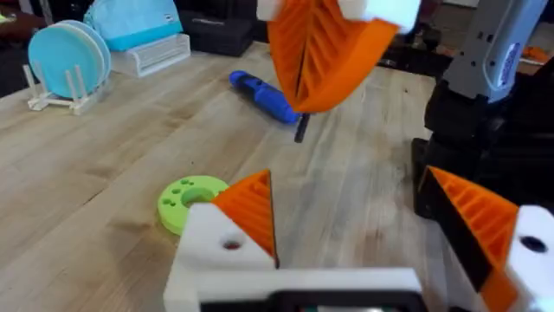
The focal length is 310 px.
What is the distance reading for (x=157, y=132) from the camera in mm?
507

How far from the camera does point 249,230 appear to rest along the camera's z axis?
173 mm

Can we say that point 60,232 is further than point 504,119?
No

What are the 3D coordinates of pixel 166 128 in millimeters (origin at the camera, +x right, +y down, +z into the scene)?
(-178, -50, 520)

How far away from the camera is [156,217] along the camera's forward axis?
1.193 feet

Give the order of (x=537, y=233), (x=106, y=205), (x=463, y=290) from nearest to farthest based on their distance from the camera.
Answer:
(x=537, y=233)
(x=463, y=290)
(x=106, y=205)

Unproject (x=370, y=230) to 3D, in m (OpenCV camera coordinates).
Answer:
(0.116, 0.087, 0.381)

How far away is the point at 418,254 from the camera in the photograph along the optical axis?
1.181ft

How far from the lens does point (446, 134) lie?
409mm

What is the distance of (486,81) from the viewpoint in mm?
352

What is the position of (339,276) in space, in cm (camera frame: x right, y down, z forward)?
(2.6, 4.8, 12.8)

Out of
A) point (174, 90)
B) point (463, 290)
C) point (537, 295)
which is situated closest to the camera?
point (537, 295)

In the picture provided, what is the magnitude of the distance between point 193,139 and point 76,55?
9.67 inches

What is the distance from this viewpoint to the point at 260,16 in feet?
0.57

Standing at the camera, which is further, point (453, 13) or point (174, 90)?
point (453, 13)

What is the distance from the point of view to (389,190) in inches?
17.68

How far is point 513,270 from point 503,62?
0.32 meters

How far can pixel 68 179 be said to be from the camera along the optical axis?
0.40 m

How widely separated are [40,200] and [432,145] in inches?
19.86

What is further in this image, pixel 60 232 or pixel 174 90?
pixel 174 90

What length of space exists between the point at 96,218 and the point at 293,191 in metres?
0.24

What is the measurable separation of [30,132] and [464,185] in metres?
0.56

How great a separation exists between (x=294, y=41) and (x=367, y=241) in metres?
0.28
